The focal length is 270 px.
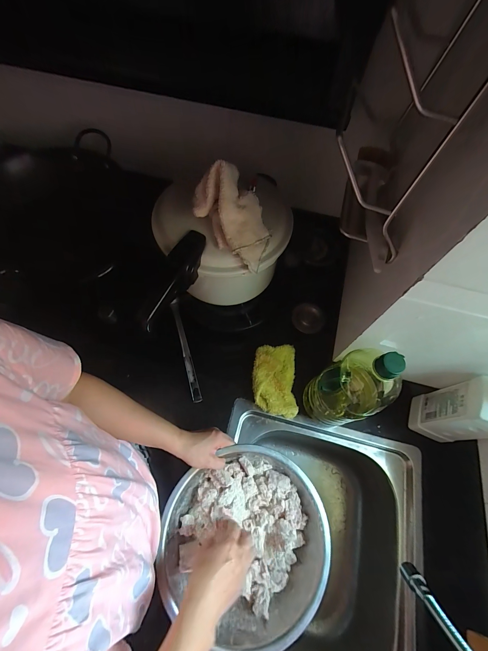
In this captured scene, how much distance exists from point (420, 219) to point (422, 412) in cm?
41.6

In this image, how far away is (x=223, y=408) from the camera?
0.648 m

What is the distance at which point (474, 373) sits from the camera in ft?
1.523

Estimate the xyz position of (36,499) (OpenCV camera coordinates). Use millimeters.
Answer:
(-182, 153, 238)

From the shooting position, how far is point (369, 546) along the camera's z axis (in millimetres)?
651

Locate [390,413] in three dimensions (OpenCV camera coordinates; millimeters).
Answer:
(341, 205, 634)

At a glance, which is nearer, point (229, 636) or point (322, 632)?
point (229, 636)

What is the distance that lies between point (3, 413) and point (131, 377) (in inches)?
16.04

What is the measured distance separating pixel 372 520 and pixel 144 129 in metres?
1.145

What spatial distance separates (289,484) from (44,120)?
1192 mm

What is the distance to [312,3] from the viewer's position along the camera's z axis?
0.512 metres

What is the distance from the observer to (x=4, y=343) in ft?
0.883

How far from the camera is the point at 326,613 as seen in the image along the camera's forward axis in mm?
605

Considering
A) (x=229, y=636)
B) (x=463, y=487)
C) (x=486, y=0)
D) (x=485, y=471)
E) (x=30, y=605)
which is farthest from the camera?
(x=463, y=487)

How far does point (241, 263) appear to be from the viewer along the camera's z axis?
1.575ft

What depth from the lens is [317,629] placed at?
0.589 meters

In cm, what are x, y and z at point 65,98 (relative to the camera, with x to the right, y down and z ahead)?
(-48.3, -61.3, 73.6)

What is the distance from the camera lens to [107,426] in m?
0.413

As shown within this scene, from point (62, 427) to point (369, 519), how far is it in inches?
28.90

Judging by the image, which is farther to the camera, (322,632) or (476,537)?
(322,632)

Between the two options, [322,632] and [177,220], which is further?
[322,632]

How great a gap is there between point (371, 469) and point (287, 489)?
1.064 feet

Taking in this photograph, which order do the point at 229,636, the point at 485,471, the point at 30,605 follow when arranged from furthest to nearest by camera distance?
the point at 485,471 > the point at 229,636 > the point at 30,605
